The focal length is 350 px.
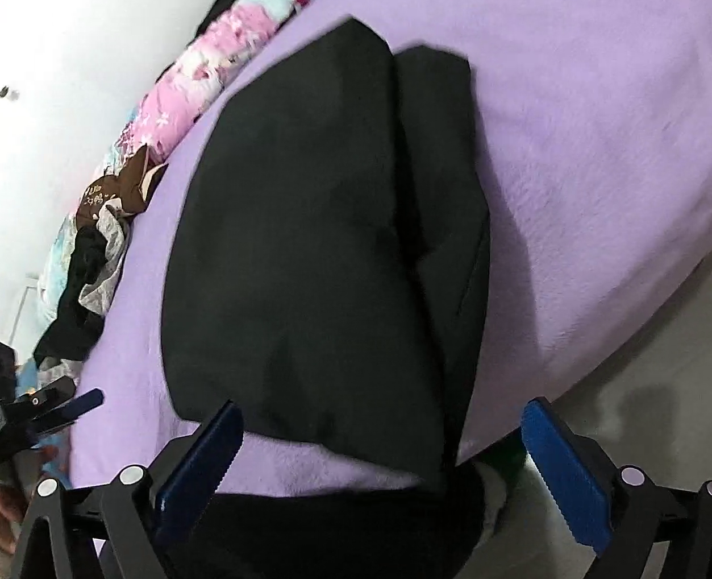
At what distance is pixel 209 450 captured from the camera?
8.9 cm

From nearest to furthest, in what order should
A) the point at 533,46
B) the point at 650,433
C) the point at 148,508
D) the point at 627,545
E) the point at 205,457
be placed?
the point at 627,545 < the point at 148,508 < the point at 205,457 < the point at 533,46 < the point at 650,433

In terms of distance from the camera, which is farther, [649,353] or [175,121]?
[175,121]

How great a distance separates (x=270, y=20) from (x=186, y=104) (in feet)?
1.152

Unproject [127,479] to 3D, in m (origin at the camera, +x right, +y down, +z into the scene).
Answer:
(-0.059, 0.046, 0.064)

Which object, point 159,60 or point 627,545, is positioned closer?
point 627,545

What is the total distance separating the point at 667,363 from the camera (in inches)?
17.03

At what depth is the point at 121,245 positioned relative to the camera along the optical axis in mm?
844

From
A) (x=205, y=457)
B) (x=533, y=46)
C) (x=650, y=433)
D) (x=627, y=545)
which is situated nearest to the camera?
(x=627, y=545)

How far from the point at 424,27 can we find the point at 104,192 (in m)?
1.143

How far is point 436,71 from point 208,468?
28.5 centimetres

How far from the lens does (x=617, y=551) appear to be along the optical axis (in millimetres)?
37

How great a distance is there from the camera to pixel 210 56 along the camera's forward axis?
2.741 feet

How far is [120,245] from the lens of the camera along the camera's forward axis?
84.4cm

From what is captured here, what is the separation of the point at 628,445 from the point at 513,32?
0.648 m

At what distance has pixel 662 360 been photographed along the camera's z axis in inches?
17.36

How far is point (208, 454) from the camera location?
0.087m

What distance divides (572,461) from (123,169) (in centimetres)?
130.7

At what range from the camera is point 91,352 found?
77.8cm

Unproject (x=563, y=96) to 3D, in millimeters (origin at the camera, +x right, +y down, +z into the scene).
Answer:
(152, -148, 199)

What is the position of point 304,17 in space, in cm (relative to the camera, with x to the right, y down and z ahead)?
(-15.2, -73.1, 72.6)

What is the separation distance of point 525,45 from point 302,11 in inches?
33.48

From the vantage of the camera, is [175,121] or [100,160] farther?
[100,160]
